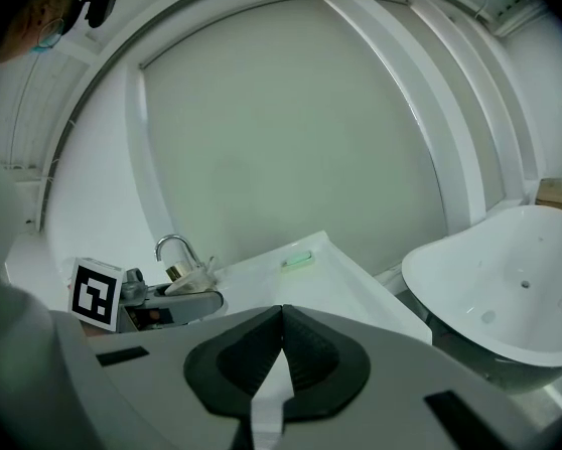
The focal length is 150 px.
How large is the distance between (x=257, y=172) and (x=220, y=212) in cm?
27.6

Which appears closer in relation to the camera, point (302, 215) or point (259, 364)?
point (259, 364)

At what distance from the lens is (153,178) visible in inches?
28.67

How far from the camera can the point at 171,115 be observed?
0.694 meters

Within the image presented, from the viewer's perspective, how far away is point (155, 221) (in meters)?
0.671

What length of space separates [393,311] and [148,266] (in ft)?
3.300

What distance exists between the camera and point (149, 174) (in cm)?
70.5

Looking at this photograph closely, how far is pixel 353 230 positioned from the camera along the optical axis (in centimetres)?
71.2

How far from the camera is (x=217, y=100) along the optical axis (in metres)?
0.670

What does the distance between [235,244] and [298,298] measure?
0.515m

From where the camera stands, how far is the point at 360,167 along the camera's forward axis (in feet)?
2.211

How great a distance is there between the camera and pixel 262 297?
1.488ft

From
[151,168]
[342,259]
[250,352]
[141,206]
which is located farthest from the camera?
[151,168]

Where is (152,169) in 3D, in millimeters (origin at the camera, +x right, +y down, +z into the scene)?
(-771, -340, 732)

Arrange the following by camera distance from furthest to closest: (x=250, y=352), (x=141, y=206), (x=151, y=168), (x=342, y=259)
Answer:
(x=151, y=168), (x=141, y=206), (x=342, y=259), (x=250, y=352)

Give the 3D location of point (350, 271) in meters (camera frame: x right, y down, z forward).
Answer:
(0.155, 0.102, 0.309)

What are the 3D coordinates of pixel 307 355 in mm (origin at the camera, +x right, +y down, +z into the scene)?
(14, 67, 62)

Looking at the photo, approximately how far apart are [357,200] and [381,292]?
22.74 inches

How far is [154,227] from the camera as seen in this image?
0.658m

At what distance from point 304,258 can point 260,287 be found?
0.181m

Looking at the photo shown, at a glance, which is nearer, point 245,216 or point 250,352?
point 250,352

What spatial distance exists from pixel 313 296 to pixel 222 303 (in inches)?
8.15

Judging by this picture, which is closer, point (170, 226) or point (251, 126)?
point (251, 126)
